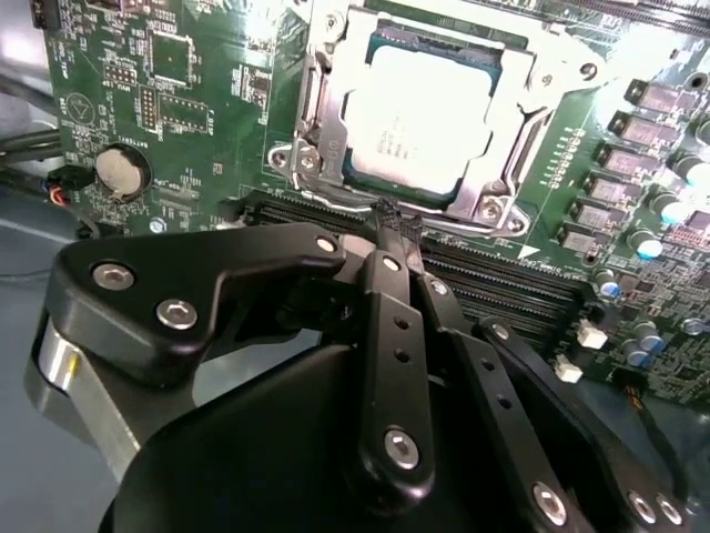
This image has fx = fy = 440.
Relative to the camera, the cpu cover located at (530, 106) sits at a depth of 14 centimeters.
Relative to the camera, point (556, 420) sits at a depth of 10 centimeters.
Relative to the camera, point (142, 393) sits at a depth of 7 centimeters.
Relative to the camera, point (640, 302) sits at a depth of 17 centimeters.
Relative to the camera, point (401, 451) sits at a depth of 6 centimeters.
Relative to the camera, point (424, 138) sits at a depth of 15 centimeters.
